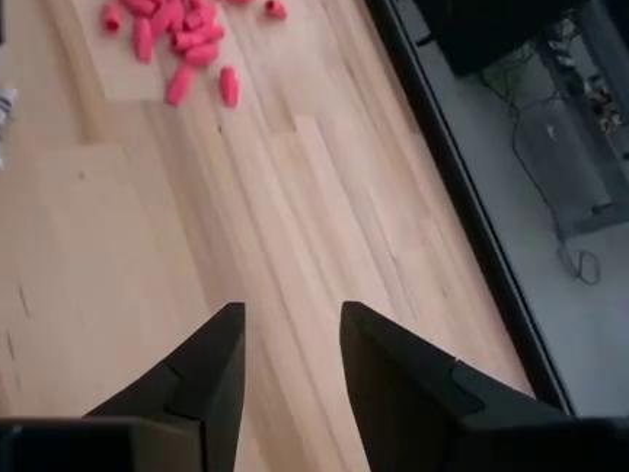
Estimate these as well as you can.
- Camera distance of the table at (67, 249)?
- 0.2 m
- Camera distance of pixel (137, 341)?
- 0.2 m
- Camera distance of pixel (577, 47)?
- 2.6 m
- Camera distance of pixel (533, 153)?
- 2.6 m
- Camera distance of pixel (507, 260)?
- 0.5 m
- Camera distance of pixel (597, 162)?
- 2.6 m
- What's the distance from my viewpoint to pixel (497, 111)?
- 2.5 m
